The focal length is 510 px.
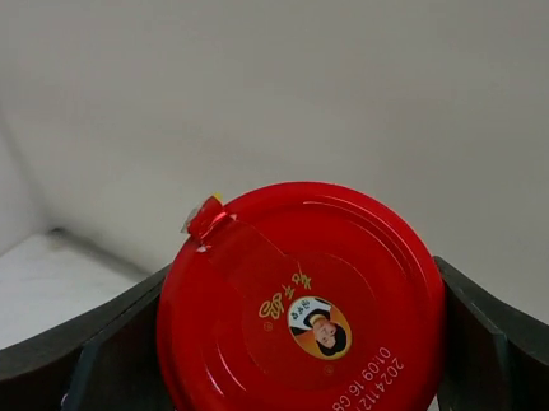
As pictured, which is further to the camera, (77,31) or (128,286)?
(128,286)

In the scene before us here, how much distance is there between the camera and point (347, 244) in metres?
0.11

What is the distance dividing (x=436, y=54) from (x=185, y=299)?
30.0 cm

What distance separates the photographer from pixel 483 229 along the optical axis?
404 millimetres

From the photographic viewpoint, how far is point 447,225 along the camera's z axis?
0.42 m

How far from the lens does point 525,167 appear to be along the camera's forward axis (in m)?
0.35

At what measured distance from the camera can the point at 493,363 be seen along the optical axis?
0.08 meters

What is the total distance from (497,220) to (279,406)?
0.34 m

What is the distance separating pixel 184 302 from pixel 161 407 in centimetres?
2.9

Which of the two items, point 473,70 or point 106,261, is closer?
point 473,70

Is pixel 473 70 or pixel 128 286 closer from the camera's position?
pixel 473 70

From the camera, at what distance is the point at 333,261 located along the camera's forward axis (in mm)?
113

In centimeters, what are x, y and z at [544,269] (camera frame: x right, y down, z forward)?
(22.1, 5.2, 39.2)

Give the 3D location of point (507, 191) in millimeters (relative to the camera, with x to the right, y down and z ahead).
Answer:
(181, -11, 374)

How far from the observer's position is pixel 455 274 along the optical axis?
123 millimetres

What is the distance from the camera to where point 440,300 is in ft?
0.36

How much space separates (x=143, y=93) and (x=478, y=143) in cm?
35.0

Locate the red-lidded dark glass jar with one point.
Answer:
(299,328)
